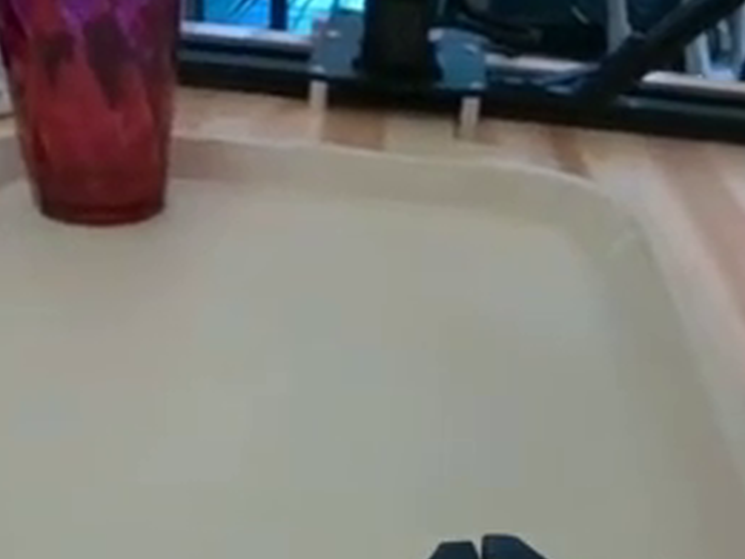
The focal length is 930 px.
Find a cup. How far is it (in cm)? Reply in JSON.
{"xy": [84, 1], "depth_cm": 39.2}
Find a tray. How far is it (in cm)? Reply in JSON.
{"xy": [15, 508], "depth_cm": 28.6}
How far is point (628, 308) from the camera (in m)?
0.432
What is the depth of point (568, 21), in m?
2.078
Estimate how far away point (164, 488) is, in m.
0.301
